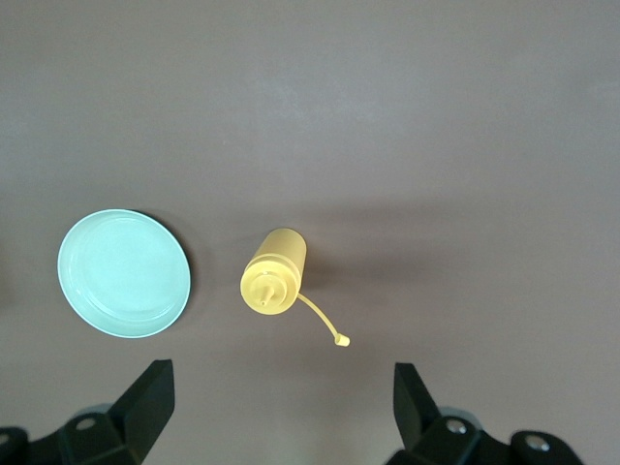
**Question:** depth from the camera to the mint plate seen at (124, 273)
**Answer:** 56.7 cm.

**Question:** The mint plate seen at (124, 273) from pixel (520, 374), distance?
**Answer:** 63.7 cm.

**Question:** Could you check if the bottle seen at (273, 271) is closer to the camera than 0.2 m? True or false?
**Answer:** False.

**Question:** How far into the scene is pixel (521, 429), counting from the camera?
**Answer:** 61.0 cm.

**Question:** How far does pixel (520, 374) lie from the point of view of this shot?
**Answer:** 58.8 cm.

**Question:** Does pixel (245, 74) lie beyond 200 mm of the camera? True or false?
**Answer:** True.

